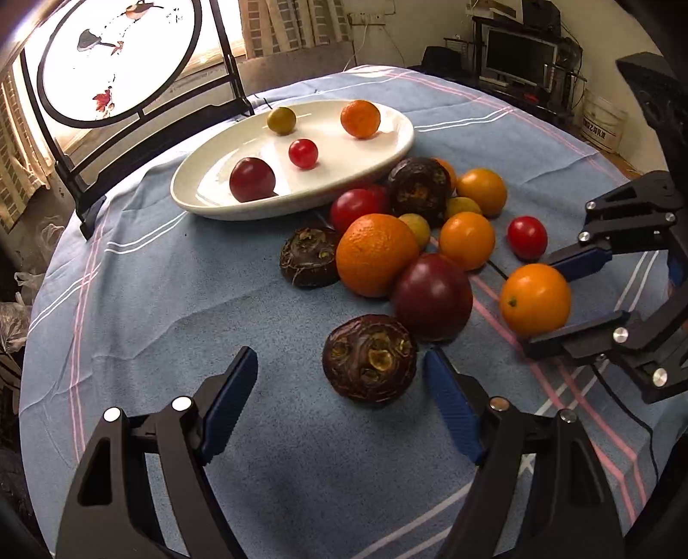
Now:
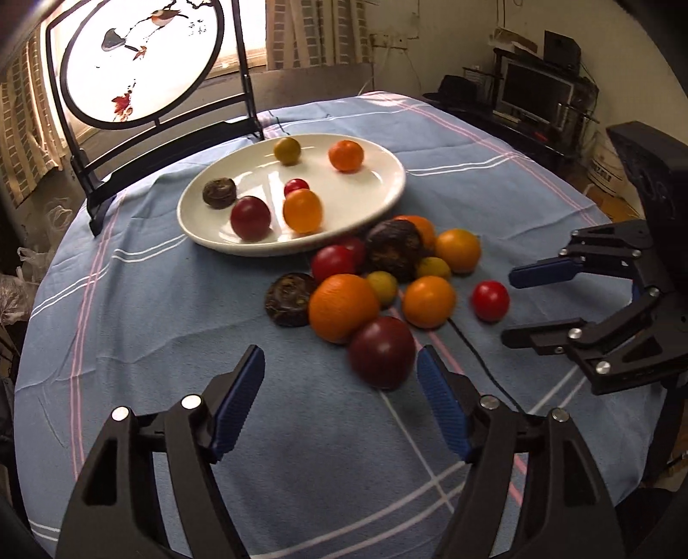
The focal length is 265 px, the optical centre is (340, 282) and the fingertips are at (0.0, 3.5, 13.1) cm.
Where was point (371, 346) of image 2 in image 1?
[421, 290]
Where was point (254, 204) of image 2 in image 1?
[256, 164]
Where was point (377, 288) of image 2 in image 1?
[411, 227]
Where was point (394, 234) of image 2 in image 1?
[420, 170]
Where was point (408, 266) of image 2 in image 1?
[438, 205]
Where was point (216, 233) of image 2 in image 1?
[216, 200]
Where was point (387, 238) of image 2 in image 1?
[412, 173]
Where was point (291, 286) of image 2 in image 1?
[310, 239]
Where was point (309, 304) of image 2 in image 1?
[336, 252]
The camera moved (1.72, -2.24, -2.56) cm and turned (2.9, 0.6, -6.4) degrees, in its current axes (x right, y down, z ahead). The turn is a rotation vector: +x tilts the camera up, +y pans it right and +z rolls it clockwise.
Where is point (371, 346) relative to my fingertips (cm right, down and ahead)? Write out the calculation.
Match in image 1: (421, 290)
Lens distortion: small
Without the rotation = (421, 290) rotated by (-2.9, -0.6, 6.4) degrees = (416, 312)
Disparity in x = 416 - 371 = 45 px
Pixels from centre = 416 - 340 = 76 px
Depth = (focal length * move right - pixels from centre * move ahead) / disparity = (265 * 1.72 - 76 * (-2.56)) / 45 = (455.8 - (-194.56)) / 45 = 650.36 / 45 = 14.5 cm
Right of the camera = (x - centre x) * depth / focal length = (371 - 340) * 14.5 / 265 = 1.7 cm
Down from the camera = (y - centre y) * depth / focal length = (346 - 282) * 14.5 / 265 = 3.5 cm
From the fingertips = (right, down, depth) - fingertips = (1.7, 3.5, 14.5) - (0.0, 3.5, 13.1) = (1.7, 0.0, 1.4) cm
Would the fingertips close on that exact spot? maybe
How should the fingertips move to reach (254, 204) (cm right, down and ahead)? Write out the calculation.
Match in image 1: (256, 164)
Lens distortion: too large to triangulate
Depth by eye: about 21.9 cm
Right of the camera: about -7.6 cm
Down from the camera: about -6.9 cm
From the fingertips = (right, down, depth) - fingertips = (-7.6, -6.9, 21.9) - (0.0, 3.5, 13.1) = (-7.6, -10.4, 8.8) cm
Would the fingertips close on that exact spot? no
